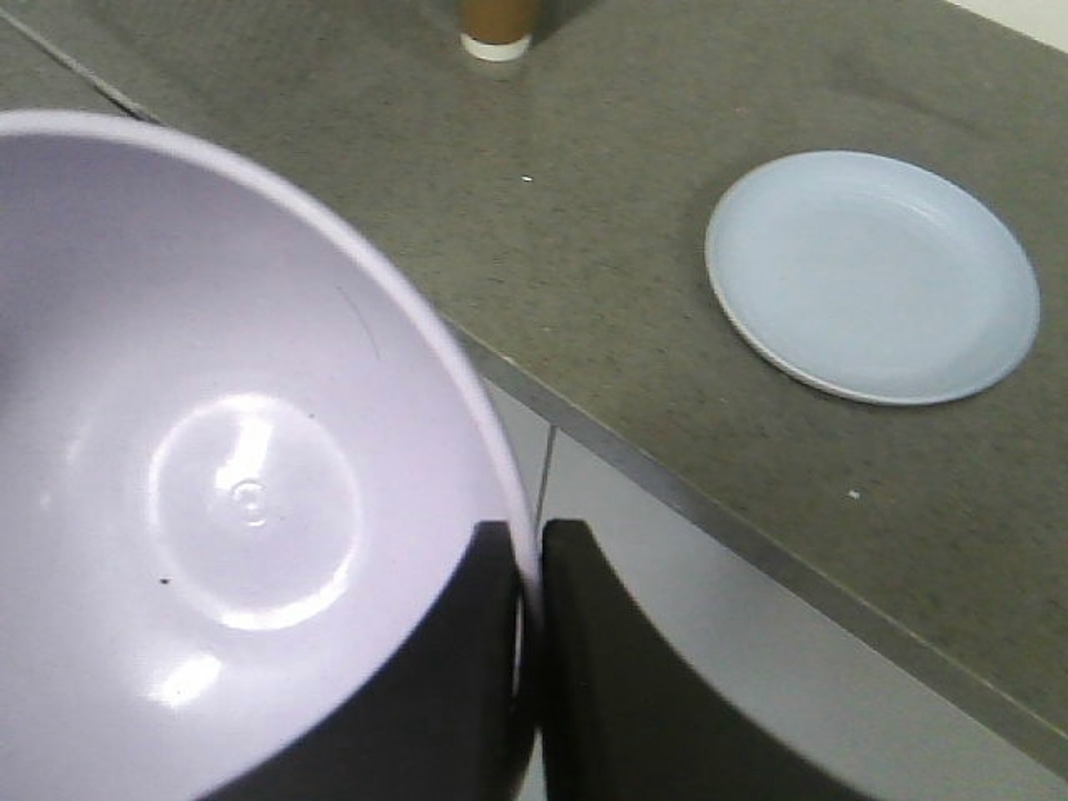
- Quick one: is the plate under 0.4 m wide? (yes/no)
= Yes
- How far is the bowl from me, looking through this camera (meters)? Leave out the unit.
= 0.170
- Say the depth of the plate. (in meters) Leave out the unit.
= 0.589
